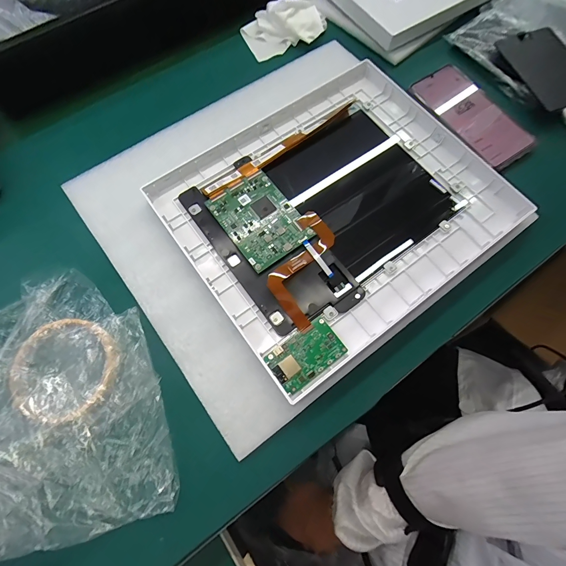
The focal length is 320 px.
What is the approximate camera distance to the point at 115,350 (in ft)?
0.93

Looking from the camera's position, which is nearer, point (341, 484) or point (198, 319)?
point (198, 319)

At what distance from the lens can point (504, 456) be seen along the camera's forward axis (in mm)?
256

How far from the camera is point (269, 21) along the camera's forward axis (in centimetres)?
41.6

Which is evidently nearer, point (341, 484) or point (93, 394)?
point (93, 394)

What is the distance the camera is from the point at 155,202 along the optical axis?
332mm

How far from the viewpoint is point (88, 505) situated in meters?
0.24

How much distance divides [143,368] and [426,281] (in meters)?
0.27

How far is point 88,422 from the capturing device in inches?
10.27

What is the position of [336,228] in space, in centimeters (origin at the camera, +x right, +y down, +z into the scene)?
(22.0, -22.3, 131.5)

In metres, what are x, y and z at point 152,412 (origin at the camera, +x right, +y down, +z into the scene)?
(-0.110, 0.109, 0.270)

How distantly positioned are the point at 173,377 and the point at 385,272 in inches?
8.56

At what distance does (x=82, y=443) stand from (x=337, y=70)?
470 millimetres

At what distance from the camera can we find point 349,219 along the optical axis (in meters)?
1.24

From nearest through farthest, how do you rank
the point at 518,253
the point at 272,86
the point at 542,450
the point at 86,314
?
the point at 542,450 → the point at 86,314 → the point at 518,253 → the point at 272,86

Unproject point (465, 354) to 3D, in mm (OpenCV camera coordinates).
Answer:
(306, 119, 537)

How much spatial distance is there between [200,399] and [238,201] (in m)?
0.19

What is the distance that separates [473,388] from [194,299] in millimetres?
409

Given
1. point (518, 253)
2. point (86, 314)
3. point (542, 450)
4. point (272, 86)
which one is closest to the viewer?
point (542, 450)

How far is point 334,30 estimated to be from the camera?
0.42m

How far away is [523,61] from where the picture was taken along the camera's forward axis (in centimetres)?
36.9

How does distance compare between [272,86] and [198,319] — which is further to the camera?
[272,86]

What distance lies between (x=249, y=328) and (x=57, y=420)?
0.559 feet
